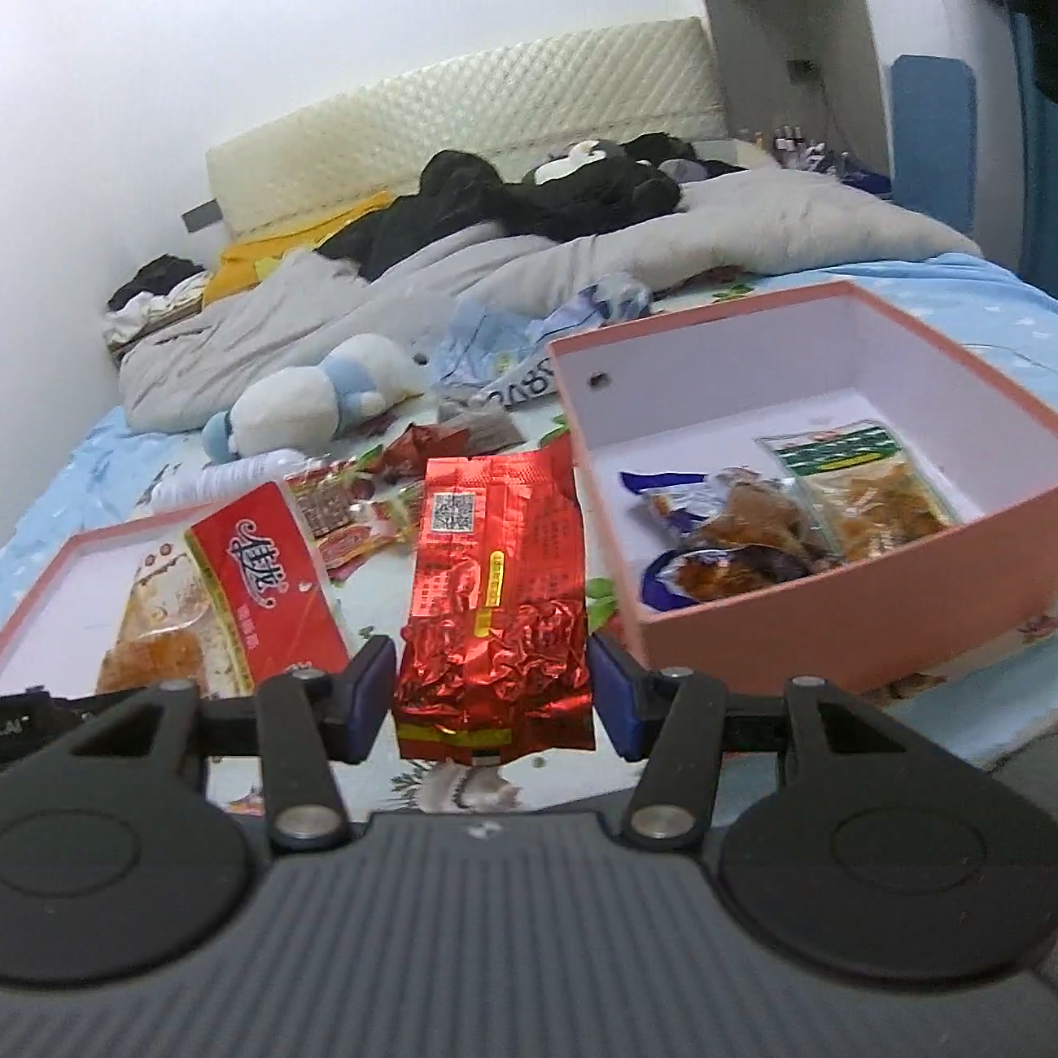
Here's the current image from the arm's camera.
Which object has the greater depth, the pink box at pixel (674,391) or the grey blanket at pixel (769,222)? It's the grey blanket.
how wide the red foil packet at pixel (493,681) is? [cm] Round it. Something like 4 cm.
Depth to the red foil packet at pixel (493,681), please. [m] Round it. The depth is 0.13 m.
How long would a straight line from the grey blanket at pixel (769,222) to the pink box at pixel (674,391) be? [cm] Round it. Best guess: 47 cm.
